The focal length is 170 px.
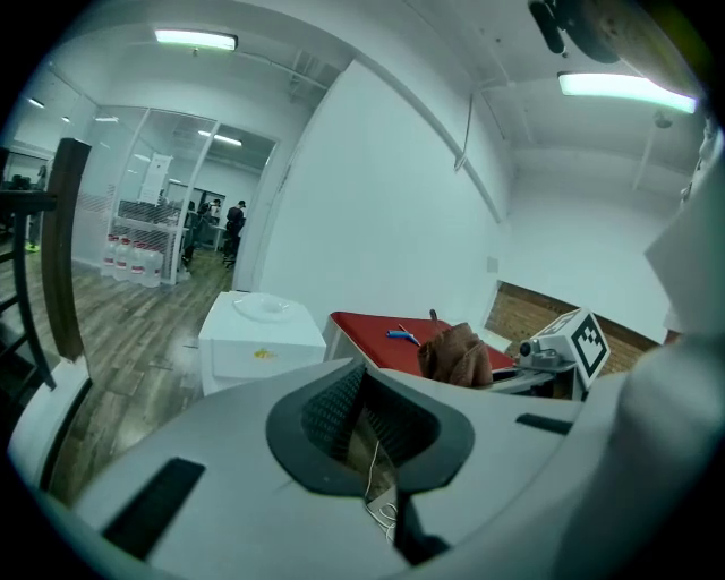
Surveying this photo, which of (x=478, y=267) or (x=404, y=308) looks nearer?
(x=404, y=308)

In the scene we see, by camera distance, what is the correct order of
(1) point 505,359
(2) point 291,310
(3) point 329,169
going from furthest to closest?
(1) point 505,359, (3) point 329,169, (2) point 291,310

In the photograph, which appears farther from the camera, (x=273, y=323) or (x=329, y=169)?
(x=329, y=169)

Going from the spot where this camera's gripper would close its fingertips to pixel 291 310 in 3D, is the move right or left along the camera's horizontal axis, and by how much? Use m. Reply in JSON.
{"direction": "left", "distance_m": 0.228}

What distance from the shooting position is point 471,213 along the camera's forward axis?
53.63 inches

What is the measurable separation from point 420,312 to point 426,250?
19.43 inches

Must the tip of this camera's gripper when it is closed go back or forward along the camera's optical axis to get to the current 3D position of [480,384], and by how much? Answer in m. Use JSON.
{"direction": "forward", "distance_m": 0.035}

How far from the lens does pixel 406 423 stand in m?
0.064

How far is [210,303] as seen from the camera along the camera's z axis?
170.3cm

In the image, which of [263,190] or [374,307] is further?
[263,190]

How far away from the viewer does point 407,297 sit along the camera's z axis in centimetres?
119.1

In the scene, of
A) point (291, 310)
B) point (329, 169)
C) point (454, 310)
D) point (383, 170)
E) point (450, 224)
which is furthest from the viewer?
point (454, 310)

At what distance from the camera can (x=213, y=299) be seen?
180.6 cm

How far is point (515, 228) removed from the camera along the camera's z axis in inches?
67.60

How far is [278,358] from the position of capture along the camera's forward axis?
35.7 cm

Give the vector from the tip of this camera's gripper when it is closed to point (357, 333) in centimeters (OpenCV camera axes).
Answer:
(-3.0, 15.5, 63.7)

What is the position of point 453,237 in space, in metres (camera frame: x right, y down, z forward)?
(0.760, -0.414, 1.294)

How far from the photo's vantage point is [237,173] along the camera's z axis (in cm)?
364.9

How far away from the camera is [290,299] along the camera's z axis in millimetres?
759

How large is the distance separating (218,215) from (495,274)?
6.334 meters

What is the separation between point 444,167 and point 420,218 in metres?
0.473

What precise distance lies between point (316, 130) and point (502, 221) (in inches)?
90.33

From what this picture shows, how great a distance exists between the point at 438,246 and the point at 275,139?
2.548 m

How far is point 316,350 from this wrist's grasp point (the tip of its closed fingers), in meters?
0.338

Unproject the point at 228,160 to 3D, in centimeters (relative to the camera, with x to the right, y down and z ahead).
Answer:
(-372.2, -353.4, 335.7)

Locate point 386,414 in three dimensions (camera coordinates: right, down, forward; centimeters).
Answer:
(1.3, 6.7, 7.7)

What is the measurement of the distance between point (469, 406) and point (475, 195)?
1869 millimetres
